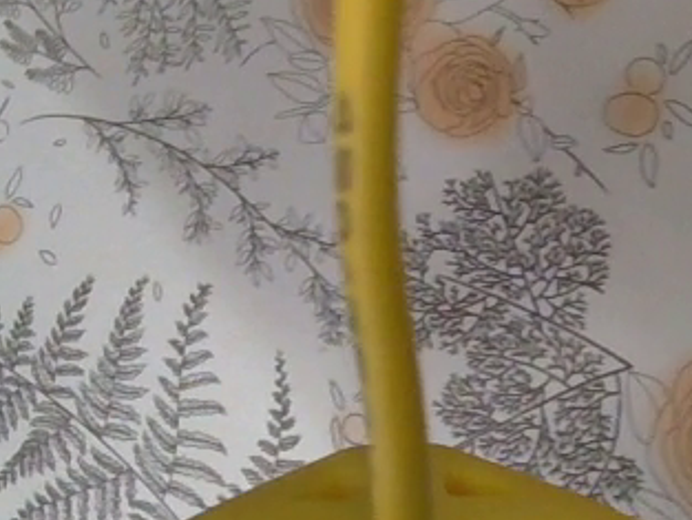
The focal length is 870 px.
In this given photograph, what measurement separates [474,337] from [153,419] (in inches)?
3.55

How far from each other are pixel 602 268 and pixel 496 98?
5.0 cm

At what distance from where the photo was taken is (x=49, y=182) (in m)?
0.261

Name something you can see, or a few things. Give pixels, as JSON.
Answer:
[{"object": "cable", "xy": [363, 74]}]

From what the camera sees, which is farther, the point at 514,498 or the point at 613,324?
the point at 613,324

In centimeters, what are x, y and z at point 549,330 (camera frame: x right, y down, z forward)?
(4.8, 1.6, 20.5)

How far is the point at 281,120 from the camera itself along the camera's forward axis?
23.6 cm

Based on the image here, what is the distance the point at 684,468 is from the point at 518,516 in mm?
132

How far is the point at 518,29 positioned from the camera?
8.49 inches

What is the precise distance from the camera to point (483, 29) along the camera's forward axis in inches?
8.61

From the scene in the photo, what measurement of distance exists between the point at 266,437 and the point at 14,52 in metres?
0.147

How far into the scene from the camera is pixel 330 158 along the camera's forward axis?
9.05 inches

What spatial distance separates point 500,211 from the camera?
0.696 ft

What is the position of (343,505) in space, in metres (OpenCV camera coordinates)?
(0.000, 0.022, 0.082)

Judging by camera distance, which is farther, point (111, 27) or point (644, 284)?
point (111, 27)

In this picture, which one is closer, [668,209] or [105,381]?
[668,209]

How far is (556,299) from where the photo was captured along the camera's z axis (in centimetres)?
20.5

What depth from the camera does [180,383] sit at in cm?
23.8
